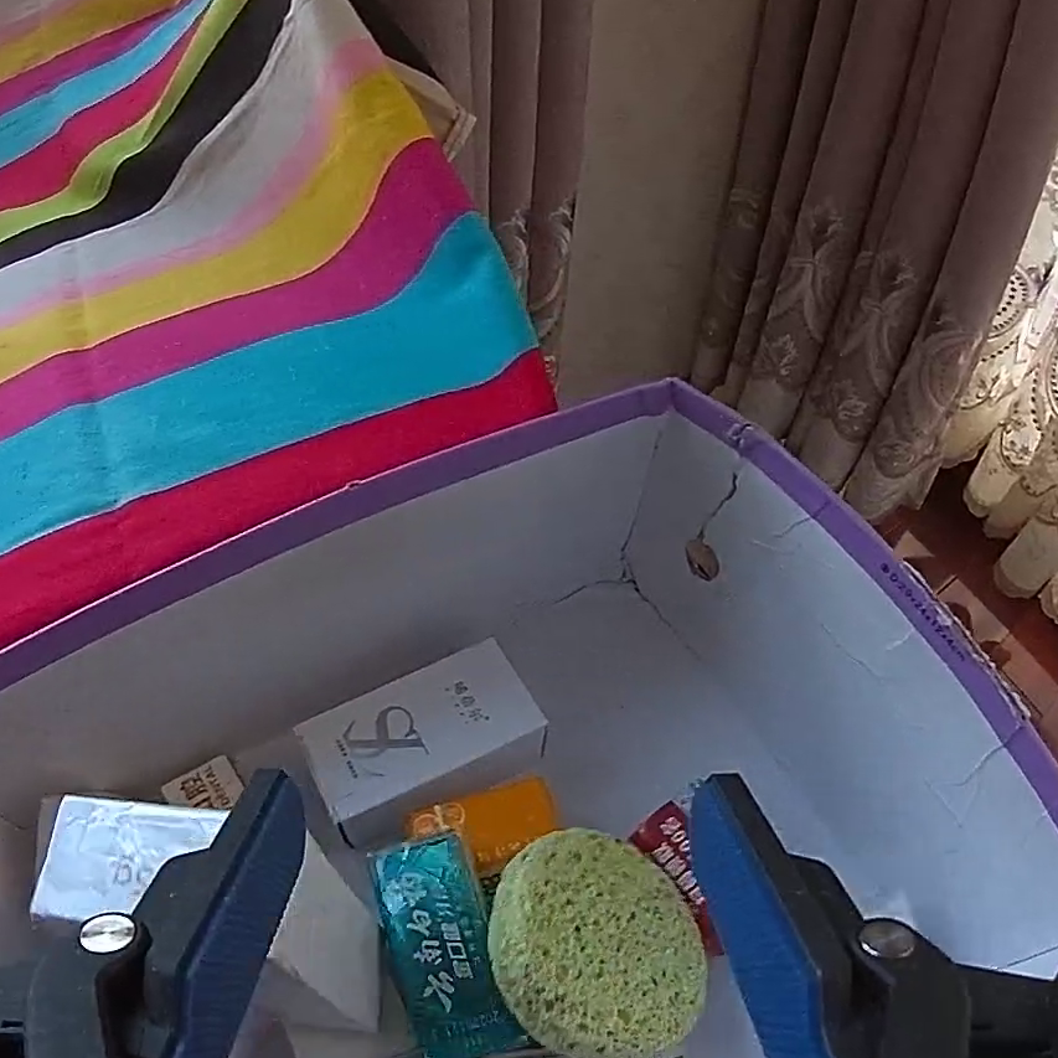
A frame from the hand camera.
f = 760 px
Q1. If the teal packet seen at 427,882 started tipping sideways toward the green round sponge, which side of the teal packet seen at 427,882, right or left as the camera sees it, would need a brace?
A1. right

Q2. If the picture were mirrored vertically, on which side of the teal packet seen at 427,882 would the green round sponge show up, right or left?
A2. right

